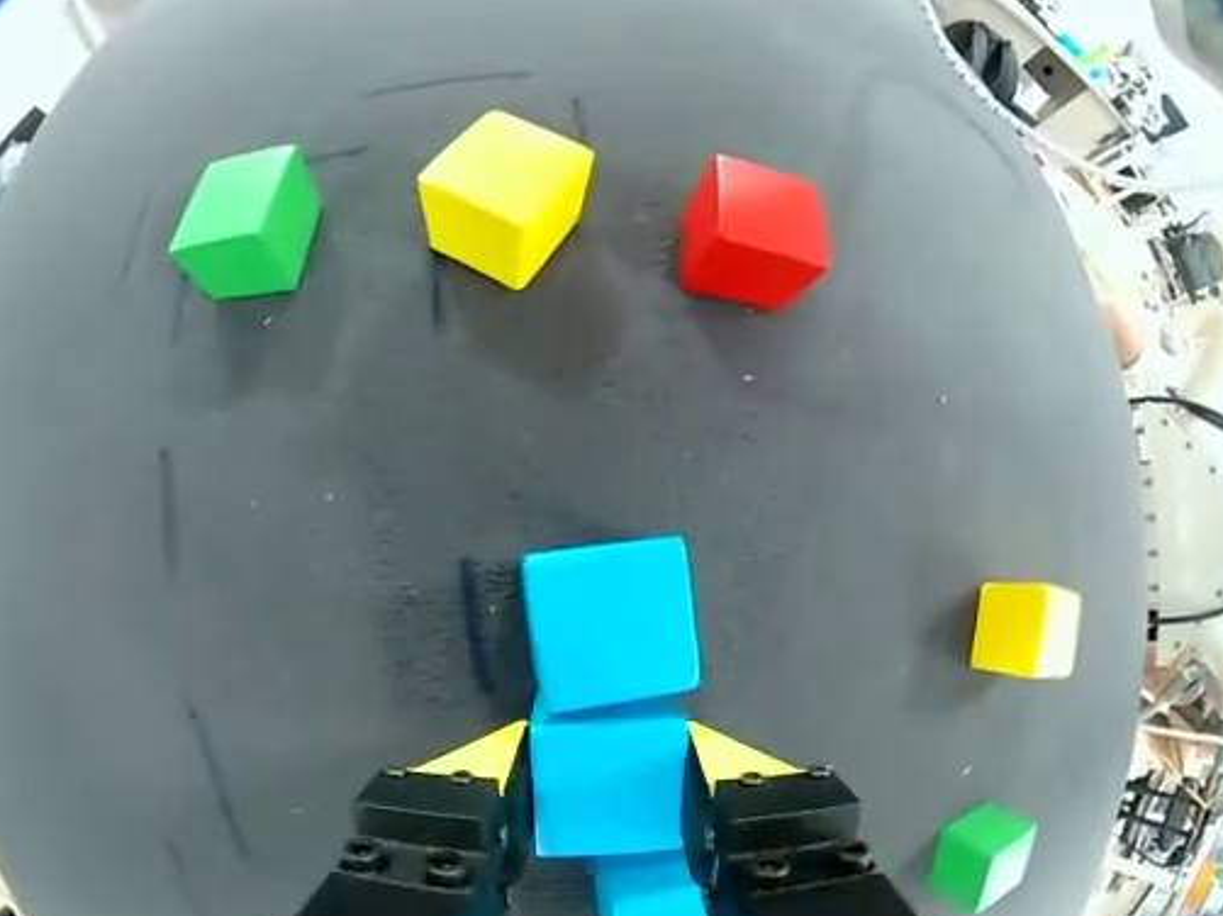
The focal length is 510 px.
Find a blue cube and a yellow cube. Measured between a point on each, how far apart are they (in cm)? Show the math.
Blue cube: pixel (612, 607), depth ≈ 9.2 cm
Yellow cube: pixel (1029, 622), depth ≈ 12.0 cm
Offset across the image ≈ 13.4 cm
Depth offset = 12.0 - 9.2 = 2.8 cm
Straight-line distance = sqrt(offset across the image^2 + depth offset^2) = sqrt(13.4^2 + 2.8^2) = 13.7 cm
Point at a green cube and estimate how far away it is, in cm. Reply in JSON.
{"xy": [254, 208], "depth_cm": 8.2}
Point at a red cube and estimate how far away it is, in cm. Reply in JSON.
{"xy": [754, 230], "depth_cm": 10.3}
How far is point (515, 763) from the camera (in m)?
0.09
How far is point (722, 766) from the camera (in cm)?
8.1
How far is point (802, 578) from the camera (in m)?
0.13
